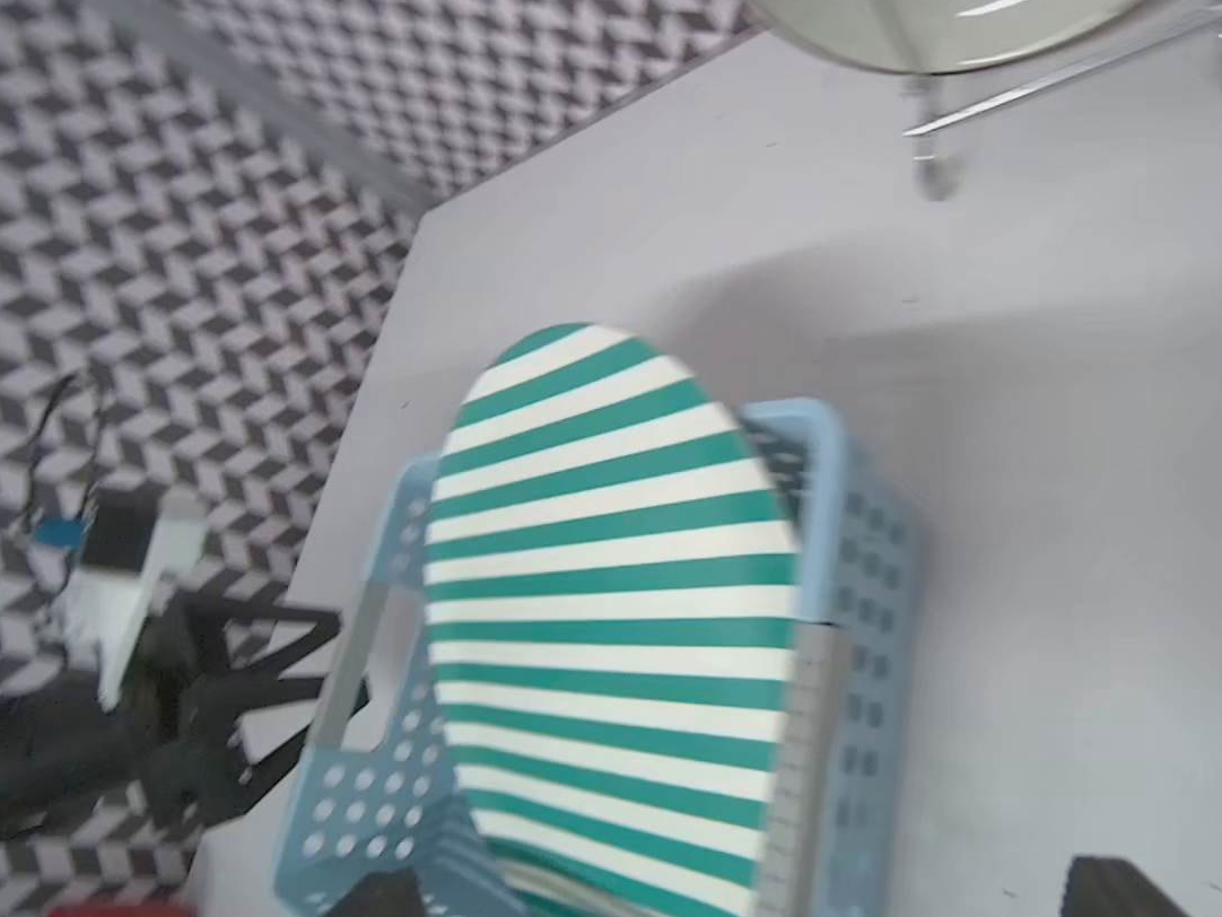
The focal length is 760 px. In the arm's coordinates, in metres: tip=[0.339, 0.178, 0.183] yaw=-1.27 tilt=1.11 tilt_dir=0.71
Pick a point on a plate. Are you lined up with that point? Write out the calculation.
Plate: at (613, 594)
Where the gripper would land if it went straight down: (1074, 895)
Gap right in the image ≈ -0.127 m
Gap up in the image ≈ 0.092 m
Image right, in the arm's axes = (cos(yaw), sin(yaw)) = (cos(-1.27), sin(-1.27)) = (0.296, -0.955)
Image up, in the arm's axes = (-sin(yaw), cos(yaw)) = (0.955, 0.296)
Move = gap right × image right + gap up × image up = -0.127 × (0.296, -0.955) + 0.092 × (0.955, 0.296) = (0.050, 0.149) m
New position = tip + move = (0.339, 0.178) + (0.050, 0.149) = (0.389, 0.327) m
Distance to move = √(0.050² + 0.149²) = 0.157 m
Lined up (within 0.02 m)? 0.157 ≥ 0.02, so no
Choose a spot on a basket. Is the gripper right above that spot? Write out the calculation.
Basket: at (847, 688)
Where the gripper would land if it went straight down: (1074, 895)
Gap right in the image ≈ -0.036 m
Gap up in the image ≈ 0.048 m
Image right, in the arm's axes = (cos(yaw), sin(yaw)) = (cos(-1.27), sin(-1.27)) = (0.296, -0.955)
Image up, in the arm's axes = (-sin(yaw), cos(yaw)) = (0.955, 0.296)
Move = gap right × image right + gap up × image up = -0.036 × (0.296, -0.955) + 0.048 × (0.955, 0.296) = (0.035, 0.049) m
New position = tip + move = (0.339, 0.178) + (0.035, 0.049) = (0.374, 0.227) m
Distance to move = √(0.035² + 0.049²) = 0.060 m
Lined up (within 0.02 m)? 0.060 ≥ 0.02, so no
